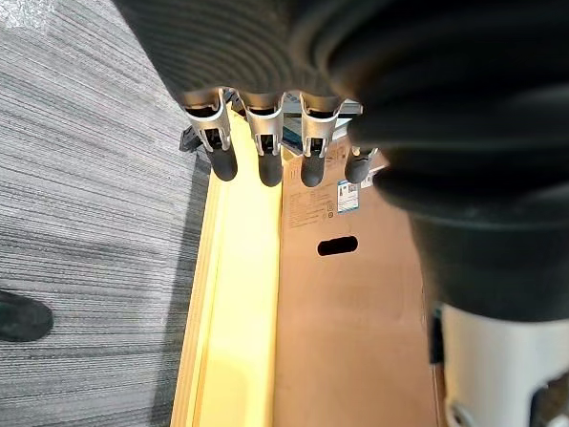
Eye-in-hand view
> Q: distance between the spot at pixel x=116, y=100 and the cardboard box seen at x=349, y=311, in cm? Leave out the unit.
60.6
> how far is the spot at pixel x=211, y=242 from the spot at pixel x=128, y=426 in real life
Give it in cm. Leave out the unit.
36.0
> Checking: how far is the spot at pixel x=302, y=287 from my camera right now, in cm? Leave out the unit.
52.0
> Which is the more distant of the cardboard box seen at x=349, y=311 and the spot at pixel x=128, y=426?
spot at pixel x=128, y=426
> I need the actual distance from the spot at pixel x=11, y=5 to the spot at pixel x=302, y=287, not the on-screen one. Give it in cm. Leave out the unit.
70.2
